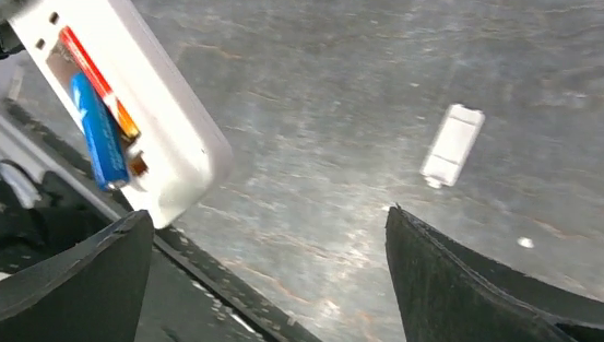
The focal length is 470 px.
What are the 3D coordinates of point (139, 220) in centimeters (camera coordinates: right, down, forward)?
(-4.7, 1.4, 13.3)

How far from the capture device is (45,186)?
57.2cm

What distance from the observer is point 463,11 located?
35.0 cm

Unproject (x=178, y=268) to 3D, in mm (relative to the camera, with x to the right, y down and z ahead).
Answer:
(-125, 98, 470)

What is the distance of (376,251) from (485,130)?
0.397 ft

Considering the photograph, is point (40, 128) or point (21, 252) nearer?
point (21, 252)

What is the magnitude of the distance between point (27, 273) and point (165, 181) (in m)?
0.06

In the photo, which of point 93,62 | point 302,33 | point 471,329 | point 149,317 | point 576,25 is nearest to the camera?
point 471,329

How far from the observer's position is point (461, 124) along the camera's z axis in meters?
0.35

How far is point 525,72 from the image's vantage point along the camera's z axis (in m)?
0.33

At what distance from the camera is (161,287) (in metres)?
0.48

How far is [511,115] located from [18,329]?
329mm

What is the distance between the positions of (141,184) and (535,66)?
28.3cm

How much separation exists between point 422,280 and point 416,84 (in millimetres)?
272

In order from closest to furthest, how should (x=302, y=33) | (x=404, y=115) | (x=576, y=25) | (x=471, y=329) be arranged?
(x=471, y=329), (x=576, y=25), (x=404, y=115), (x=302, y=33)

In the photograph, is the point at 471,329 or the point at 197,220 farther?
the point at 197,220

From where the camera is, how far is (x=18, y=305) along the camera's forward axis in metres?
0.07

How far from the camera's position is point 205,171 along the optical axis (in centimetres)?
14.8

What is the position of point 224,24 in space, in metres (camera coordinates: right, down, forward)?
(-0.076, -0.143, 0.455)

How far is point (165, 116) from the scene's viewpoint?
0.15m

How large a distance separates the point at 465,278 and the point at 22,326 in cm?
7.8

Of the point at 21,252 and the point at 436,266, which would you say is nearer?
the point at 436,266

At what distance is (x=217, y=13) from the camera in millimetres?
460
